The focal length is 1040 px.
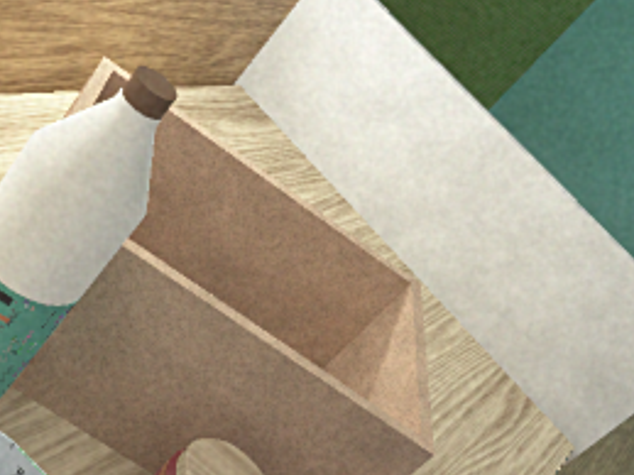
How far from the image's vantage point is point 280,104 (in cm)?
158.6

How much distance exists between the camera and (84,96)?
873 millimetres

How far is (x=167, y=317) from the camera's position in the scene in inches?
30.63

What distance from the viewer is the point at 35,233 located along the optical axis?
2.081ft

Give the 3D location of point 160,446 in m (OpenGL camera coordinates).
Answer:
(-0.129, -0.172, -0.841)

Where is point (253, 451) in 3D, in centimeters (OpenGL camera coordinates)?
(-5.2, -17.4, -83.9)

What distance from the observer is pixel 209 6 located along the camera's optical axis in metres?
1.35

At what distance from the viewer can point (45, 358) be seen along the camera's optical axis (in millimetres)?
802

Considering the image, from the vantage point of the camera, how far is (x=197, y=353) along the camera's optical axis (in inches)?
31.24

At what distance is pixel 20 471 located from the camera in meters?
0.68

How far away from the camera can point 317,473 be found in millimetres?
847
